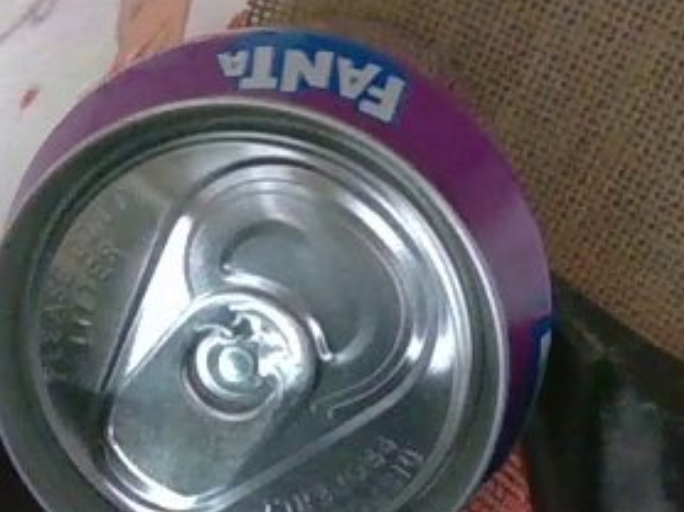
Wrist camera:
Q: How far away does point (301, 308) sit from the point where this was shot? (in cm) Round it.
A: 10
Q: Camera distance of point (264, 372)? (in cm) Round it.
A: 10
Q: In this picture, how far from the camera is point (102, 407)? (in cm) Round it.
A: 10
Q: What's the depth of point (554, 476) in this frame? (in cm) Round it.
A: 12
